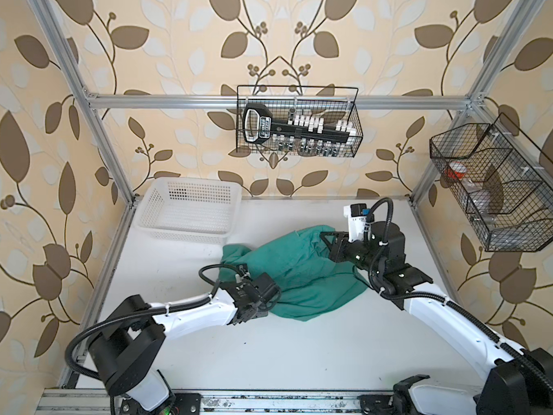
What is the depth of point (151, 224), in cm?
110.1
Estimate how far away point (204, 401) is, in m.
0.77
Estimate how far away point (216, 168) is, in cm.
115.7
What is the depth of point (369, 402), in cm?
76.5
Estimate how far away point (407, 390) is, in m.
0.65
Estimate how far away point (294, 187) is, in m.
1.24
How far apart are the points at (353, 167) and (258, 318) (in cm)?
69.5
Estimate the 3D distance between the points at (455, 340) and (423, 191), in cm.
86.2
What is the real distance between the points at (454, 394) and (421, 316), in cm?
14.2
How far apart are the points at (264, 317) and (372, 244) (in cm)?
33.9
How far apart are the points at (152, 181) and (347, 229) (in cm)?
78.3
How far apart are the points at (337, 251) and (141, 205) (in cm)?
71.8
